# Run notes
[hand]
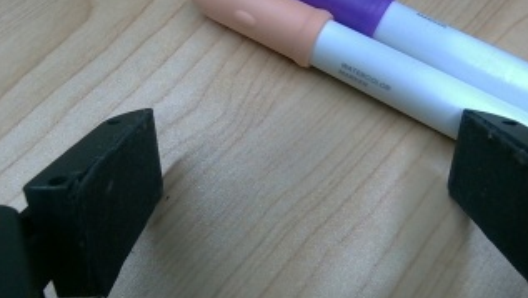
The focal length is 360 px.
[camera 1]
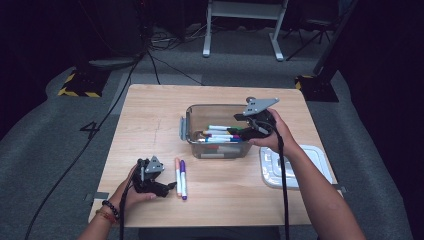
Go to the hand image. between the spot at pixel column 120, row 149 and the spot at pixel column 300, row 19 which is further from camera the spot at pixel column 300, row 19
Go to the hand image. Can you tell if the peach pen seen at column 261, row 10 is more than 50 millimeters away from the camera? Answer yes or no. Yes
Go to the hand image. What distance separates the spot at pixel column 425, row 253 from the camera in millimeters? I'd estimate 92 millimeters.
